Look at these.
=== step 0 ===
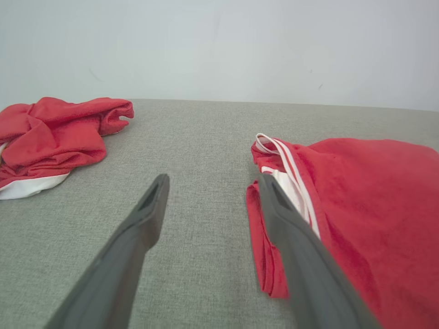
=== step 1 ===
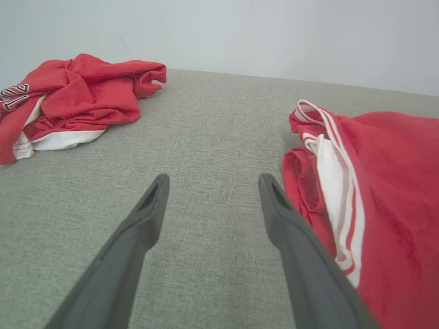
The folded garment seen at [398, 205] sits 15.9cm from the camera.
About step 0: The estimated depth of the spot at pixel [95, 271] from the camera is 5.8cm.
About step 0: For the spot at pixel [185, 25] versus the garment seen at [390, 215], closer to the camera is the garment seen at [390, 215].
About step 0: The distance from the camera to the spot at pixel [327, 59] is 55.0cm.
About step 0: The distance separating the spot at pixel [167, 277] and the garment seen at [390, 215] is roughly 17.8cm.
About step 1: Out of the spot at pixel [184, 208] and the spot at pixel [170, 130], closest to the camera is the spot at pixel [184, 208].
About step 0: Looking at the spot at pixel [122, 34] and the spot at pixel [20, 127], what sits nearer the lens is the spot at pixel [20, 127].
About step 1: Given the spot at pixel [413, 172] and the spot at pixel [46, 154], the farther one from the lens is the spot at pixel [46, 154].
